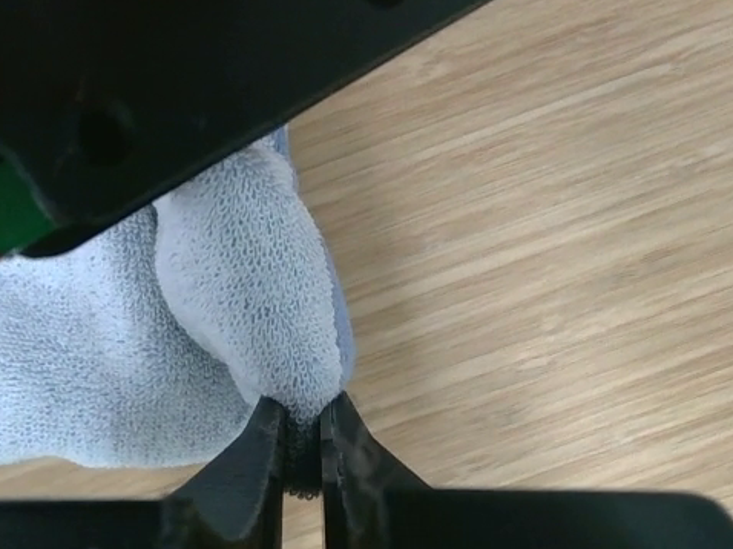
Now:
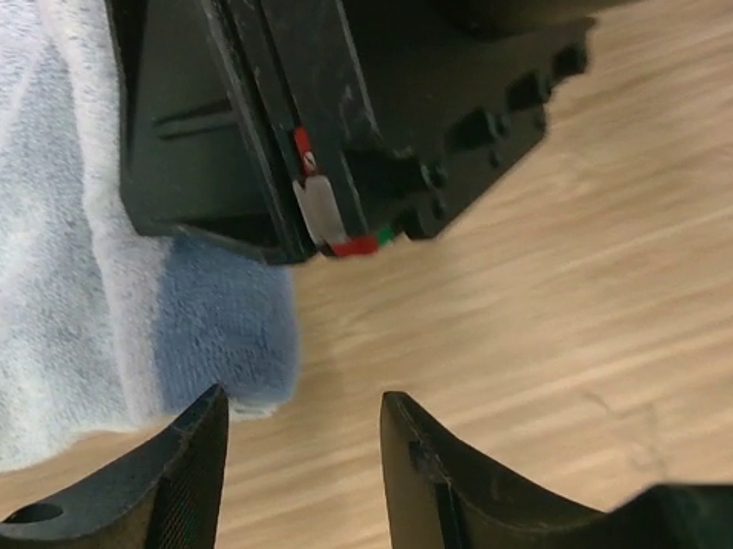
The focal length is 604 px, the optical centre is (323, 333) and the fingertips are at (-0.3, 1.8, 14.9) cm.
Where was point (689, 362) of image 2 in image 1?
[564, 255]
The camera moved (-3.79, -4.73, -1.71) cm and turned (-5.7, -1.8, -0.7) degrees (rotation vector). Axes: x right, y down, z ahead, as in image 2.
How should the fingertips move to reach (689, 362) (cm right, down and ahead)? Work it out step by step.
Same point in image 1: (564, 255)
Lens distortion: small
With the camera's turn undone = (564, 255) rotated by (5.7, 1.8, 0.7) degrees = (592, 195)
Disparity in y = 195 - 362 = -167 px
Pixels from centre = 195 - 333 = -138 px
Depth = (focal length * move down - pixels from centre * move ahead) / disparity = (604 * (-4.73) - (-138) * (-1.71)) / (-167) = (-2856.92 - 235.98) / (-167) = -3092.9 / (-167) = 18.5 cm
Right of the camera = (x - centre x) * depth / focal length = (689 - 323) * 18.5 / 604 = 11.2 cm
Down from the camera = (y - centre y) * depth / focal length = (362 - 333) * 18.5 / 604 = 0.9 cm
From the fingertips = (right, down, depth) - fingertips = (11.2, 0.9, 18.5) - (-0.3, 1.8, 14.9) = (11.5, -0.9, 3.6) cm
Between the fingers? no
